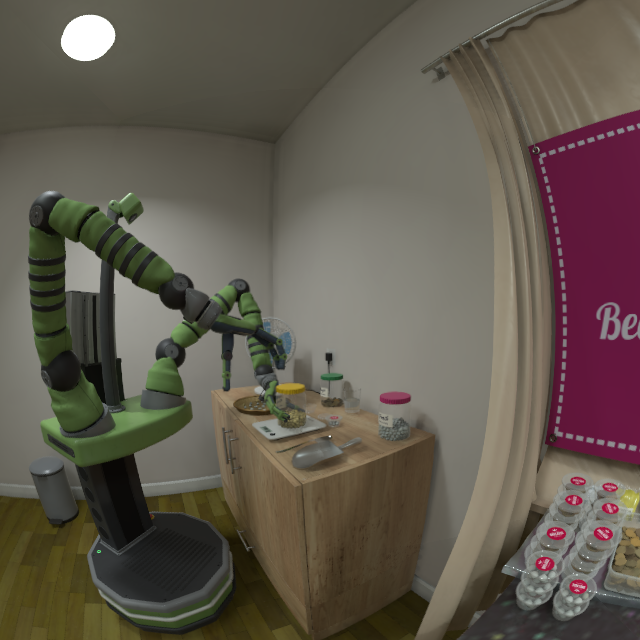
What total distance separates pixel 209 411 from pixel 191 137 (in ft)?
6.40

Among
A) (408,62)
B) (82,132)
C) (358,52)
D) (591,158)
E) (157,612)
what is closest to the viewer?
(591,158)

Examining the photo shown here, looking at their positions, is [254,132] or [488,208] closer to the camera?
[488,208]

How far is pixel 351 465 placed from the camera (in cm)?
69.9

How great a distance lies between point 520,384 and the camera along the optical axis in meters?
0.42

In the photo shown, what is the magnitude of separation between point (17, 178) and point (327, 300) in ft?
7.51

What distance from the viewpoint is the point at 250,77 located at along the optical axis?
4.191ft

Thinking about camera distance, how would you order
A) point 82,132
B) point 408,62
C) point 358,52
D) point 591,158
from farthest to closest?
point 82,132 > point 358,52 > point 408,62 > point 591,158

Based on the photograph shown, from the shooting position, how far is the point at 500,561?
38.2cm

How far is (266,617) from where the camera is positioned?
73.3cm

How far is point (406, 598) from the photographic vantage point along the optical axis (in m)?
0.81

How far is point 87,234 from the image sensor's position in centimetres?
44.2

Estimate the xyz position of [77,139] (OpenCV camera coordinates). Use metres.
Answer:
(-1.688, -1.256, 1.280)

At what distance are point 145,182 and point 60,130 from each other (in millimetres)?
889

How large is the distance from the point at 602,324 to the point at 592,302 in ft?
0.17

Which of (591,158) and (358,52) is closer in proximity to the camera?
(591,158)

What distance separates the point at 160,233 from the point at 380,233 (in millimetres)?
1401

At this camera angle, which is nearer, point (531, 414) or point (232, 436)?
point (531, 414)

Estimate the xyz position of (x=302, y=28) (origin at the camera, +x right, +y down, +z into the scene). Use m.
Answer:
(-0.085, -1.419, 0.934)

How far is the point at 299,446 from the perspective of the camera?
83.2 cm

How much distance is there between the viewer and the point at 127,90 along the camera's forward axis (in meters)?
1.13

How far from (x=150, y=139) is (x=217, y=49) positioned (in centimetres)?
87.8

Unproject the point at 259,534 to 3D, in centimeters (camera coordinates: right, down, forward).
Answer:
(-23.6, 83.8, 92.6)
